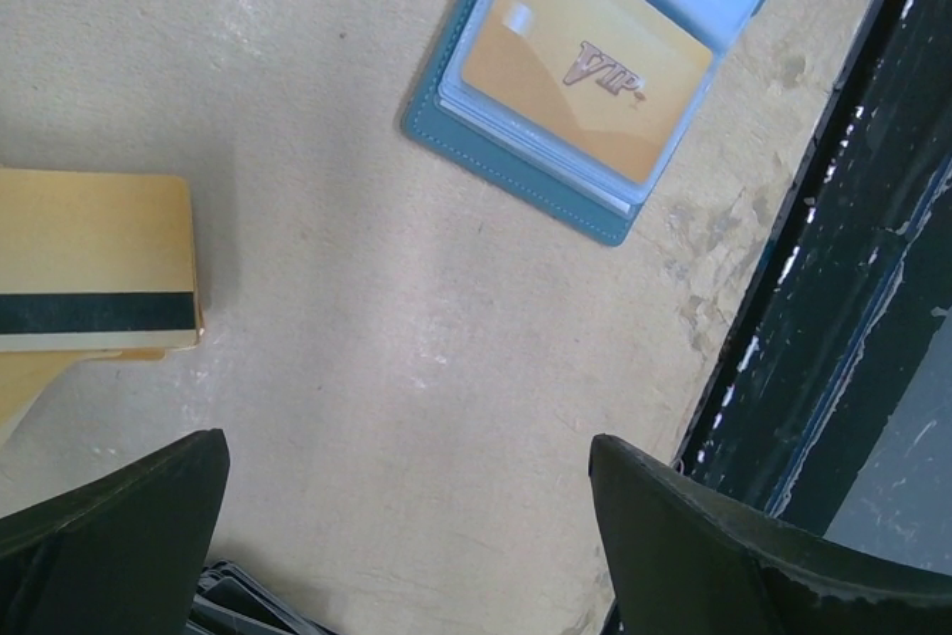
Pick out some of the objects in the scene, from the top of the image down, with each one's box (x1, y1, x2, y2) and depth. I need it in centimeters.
gold VIP card: [462, 0, 713, 183], 21.9 cm
blue card holder: [402, 0, 759, 246], 21.3 cm

